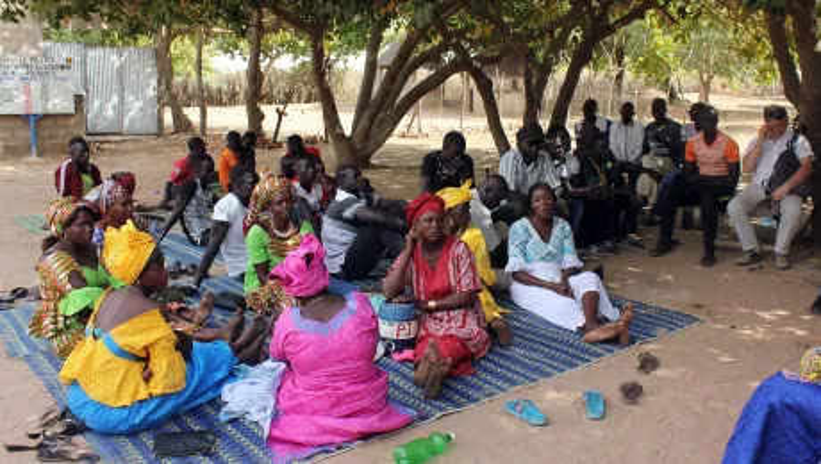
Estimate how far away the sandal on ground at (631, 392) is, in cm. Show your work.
Opposite edges: (618, 390), (643, 390)
Real size ≈ 14.2 cm
Size in the image = 643 - 618 = 25 px
Focal length ≈ 810 px
Distance = focal length × real size / size in the image = 810 × 14.2 / 25 = 460.1 cm
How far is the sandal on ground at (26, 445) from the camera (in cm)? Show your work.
Opposite edges: (4, 447), (49, 445)
Real size ≈ 22.3 cm
Size in the image = √((49 - 4)² + (447 - 445)²) = 45 px
Distance = focal length × real size / size in the image = 810 × 22.3 / 45 = 401.4 cm
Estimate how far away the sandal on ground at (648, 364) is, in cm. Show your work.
Opposite edges: (638, 363), (660, 363)
Real size ≈ 14.0 cm
Size in the image = 660 - 638 = 22 px
Distance = focal length × real size / size in the image = 810 × 14.0 / 22 = 515.5 cm
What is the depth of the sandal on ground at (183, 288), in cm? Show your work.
Opposite edges: (173, 282), (197, 293)
Real size ≈ 21.7 cm
Size in the image = √((197 - 173)² + (293 - 282)²) = 26 px
Distance = focal length × real size / size in the image = 810 × 21.7 / 26 = 676.0 cm
